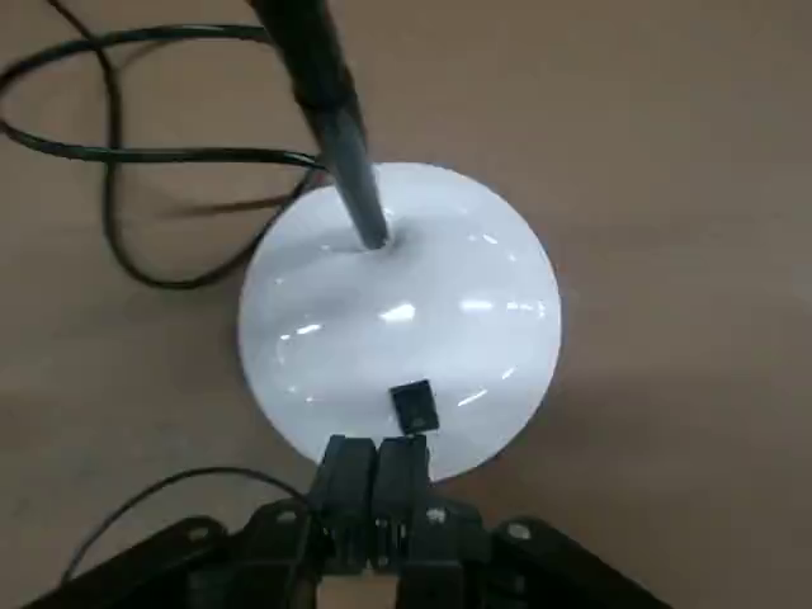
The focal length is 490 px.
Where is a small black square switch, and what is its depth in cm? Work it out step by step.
Pixel: (412, 406)
Endpoints: (397, 413), (434, 403)
Apparent size = sqrt((434 - 397)**2 + (413 - 403)**2) = 38 px
Physical size ~ 1.5 cm
Distance from the camera = focal length * physical size / apparent size = 490 * 1.5 / 38 = 19.3 cm
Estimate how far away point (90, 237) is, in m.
0.231
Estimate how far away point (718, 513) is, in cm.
20.6
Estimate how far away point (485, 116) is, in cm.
22.8
